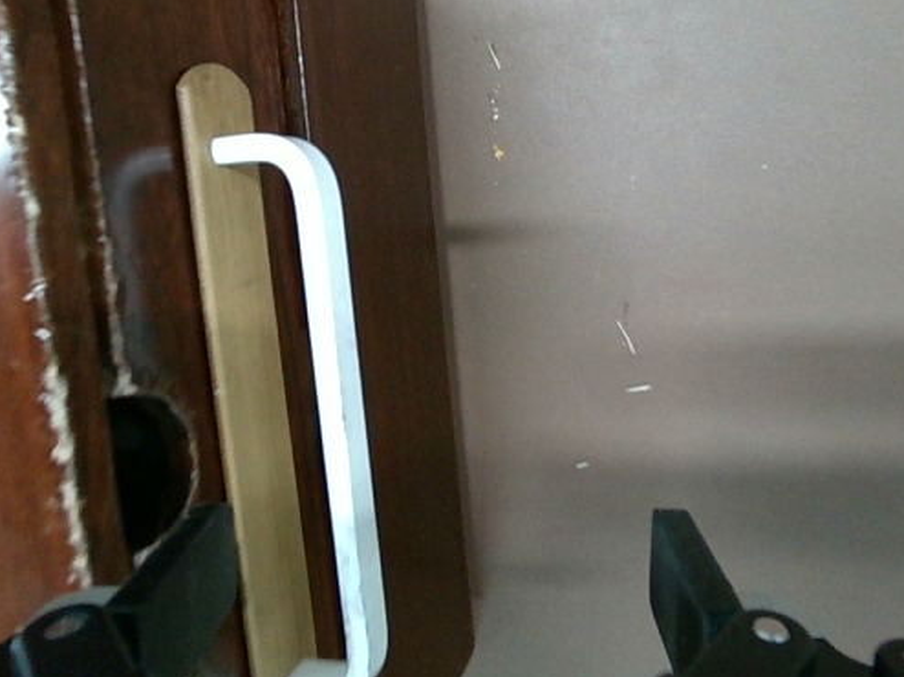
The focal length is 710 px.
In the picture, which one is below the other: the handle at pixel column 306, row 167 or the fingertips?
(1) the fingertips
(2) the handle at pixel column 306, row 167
(1)

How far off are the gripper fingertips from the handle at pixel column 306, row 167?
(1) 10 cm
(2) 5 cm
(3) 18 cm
(1)

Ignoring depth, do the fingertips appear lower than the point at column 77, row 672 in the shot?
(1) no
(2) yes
(1)

